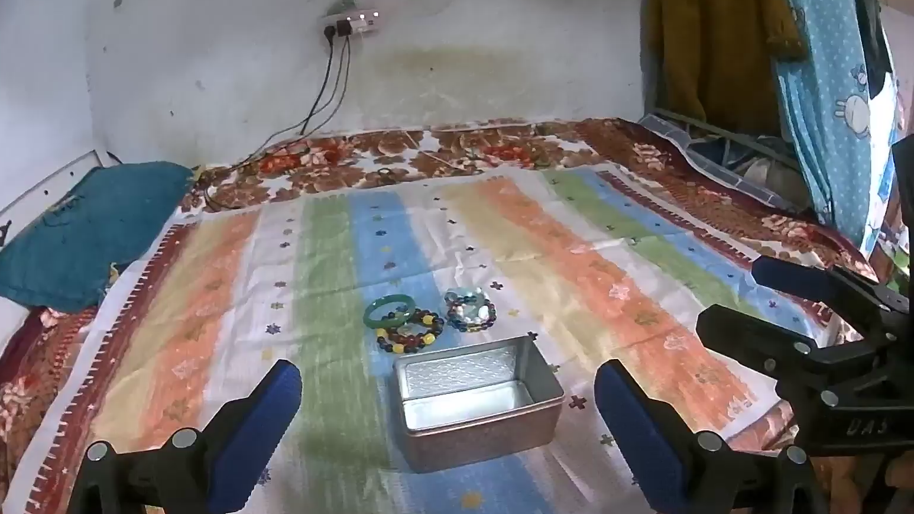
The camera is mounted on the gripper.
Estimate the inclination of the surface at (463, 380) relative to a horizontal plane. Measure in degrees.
84

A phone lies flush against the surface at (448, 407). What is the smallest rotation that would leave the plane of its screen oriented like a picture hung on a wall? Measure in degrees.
89

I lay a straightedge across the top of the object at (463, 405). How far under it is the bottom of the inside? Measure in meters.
0.063

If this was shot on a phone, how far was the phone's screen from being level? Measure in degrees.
59

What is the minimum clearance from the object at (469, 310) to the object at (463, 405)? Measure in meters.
0.093

